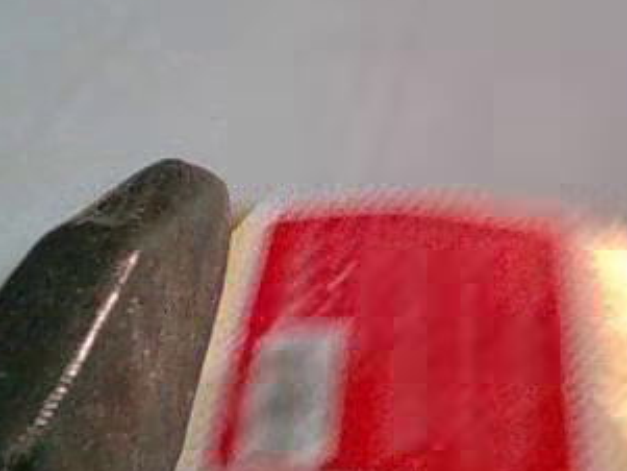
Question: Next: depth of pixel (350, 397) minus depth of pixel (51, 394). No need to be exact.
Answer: About 11cm.

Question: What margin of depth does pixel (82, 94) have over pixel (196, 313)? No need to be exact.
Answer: About 20cm.

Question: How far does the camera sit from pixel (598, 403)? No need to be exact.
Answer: About 18cm.

